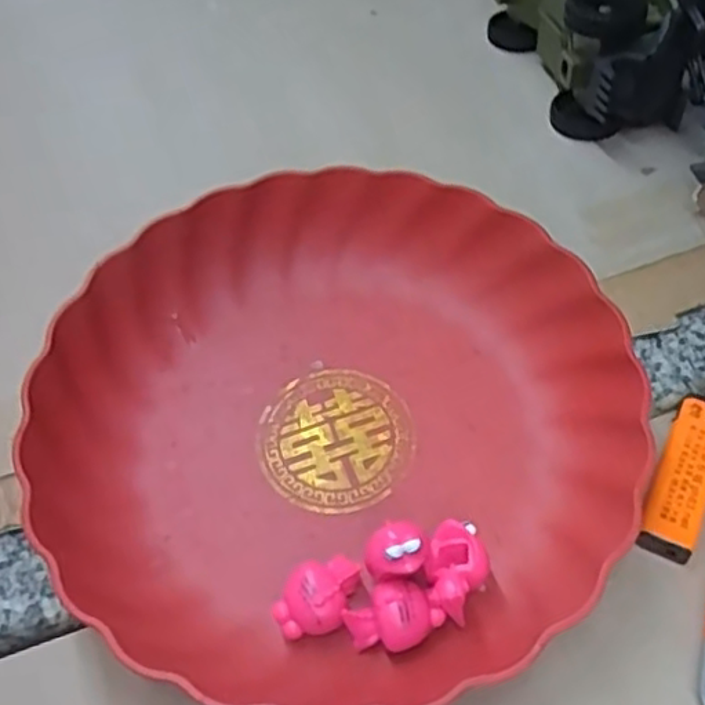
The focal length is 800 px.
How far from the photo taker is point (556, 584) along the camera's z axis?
296 mm

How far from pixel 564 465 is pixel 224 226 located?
19.8 centimetres

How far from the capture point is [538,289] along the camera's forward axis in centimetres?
37.8

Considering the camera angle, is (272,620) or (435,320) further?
(435,320)

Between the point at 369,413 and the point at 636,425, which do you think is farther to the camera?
the point at 369,413

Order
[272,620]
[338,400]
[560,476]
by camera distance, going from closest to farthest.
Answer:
[272,620] < [560,476] < [338,400]

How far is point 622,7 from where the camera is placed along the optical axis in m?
0.447

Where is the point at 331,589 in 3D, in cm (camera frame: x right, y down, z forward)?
(-0.8, 9.0, 30.6)

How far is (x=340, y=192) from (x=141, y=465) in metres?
0.165

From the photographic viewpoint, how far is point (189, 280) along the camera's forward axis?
0.398m

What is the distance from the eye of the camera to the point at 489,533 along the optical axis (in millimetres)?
339

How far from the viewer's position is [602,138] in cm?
49.1

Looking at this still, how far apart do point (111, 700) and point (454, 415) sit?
18.4 centimetres

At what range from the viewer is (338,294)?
41.5 centimetres

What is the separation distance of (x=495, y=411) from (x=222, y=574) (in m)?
0.141

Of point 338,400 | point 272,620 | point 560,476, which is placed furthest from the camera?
point 338,400

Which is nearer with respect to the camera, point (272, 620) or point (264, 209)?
point (272, 620)

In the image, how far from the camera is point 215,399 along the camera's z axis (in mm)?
378

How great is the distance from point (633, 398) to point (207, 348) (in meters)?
0.200

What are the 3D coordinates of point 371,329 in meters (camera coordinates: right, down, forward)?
(0.010, -0.012, 0.400)

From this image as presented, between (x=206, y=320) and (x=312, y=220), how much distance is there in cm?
7.5

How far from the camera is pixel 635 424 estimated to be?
318 millimetres

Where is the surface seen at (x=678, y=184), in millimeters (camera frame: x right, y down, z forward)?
(190, -99, 460)
